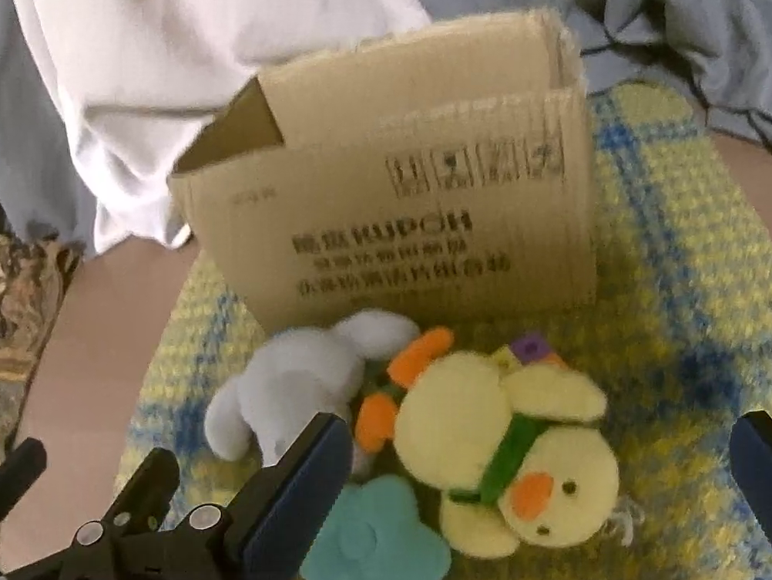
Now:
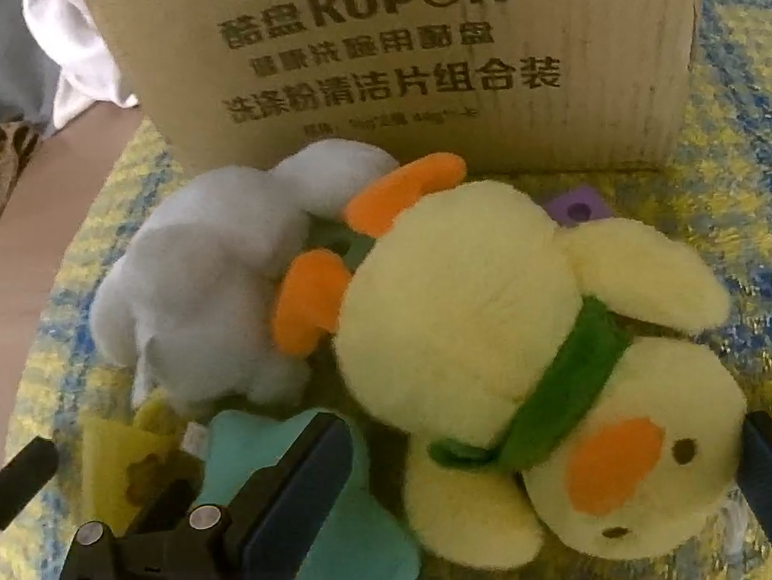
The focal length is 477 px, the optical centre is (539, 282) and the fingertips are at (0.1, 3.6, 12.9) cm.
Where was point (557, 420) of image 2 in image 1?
[504, 475]
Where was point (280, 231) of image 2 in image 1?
[349, 372]
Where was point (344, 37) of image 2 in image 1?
[375, 250]
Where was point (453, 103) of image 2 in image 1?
[447, 283]
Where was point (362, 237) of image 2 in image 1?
[400, 387]
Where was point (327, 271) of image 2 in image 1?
[385, 407]
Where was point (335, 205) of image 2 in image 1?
[380, 355]
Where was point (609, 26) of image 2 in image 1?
[536, 235]
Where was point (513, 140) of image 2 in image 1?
[488, 300]
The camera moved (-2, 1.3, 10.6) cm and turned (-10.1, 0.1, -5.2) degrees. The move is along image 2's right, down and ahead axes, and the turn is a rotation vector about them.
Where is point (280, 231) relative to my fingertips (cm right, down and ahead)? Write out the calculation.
In image 1: (349, 372)
Lens distortion: too large to triangulate
Depth by eye ≈ 14.1 cm
Right of the camera ≈ -8.6 cm
Down from the camera ≈ -1.7 cm
Offset = (right, down, depth) - fingertips = (-8.6, -1.7, 14.1) - (0.1, 3.6, 12.9) = (-8.7, -5.3, 1.2) cm
Between the fingers? no
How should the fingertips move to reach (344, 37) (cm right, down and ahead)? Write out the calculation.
In image 1: (375, 250)
Lens distortion: too large to triangulate
Depth by eye ≈ 13.4 cm
Right of the camera ≈ -6.5 cm
Down from the camera ≈ -8.2 cm
Offset = (right, down, depth) - fingertips = (-6.5, -8.2, 13.4) - (0.1, 3.6, 12.9) = (-6.6, -11.8, 0.5) cm
Between the fingers? no
